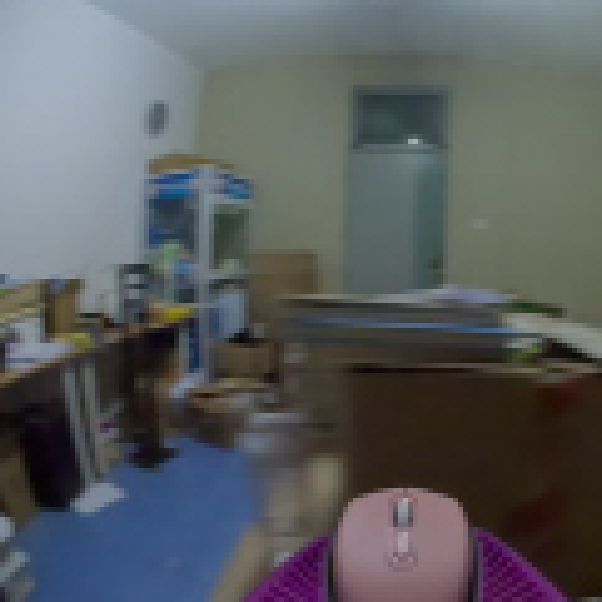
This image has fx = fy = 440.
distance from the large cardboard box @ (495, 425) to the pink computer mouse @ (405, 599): 1.0 ft
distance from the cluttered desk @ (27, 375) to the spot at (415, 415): 6.3 ft
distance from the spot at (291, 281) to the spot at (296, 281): 0.2 ft
